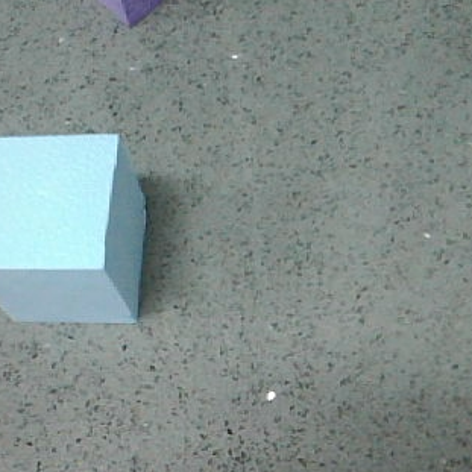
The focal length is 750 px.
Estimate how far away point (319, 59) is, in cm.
36.8
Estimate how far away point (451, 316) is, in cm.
31.4
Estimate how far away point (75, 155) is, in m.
0.30
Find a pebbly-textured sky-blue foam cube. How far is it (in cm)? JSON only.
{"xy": [55, 226], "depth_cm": 28.9}
